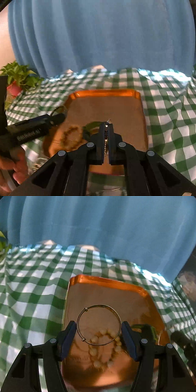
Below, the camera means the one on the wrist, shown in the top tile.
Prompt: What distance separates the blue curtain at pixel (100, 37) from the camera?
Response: 35.0 cm

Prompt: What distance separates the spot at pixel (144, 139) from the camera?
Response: 16.3 cm

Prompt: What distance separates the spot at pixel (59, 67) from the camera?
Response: 55.1 cm

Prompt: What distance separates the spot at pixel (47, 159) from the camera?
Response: 16.6 cm

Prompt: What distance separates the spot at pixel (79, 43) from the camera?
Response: 41.6 cm

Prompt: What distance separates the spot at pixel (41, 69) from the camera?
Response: 54.4 cm

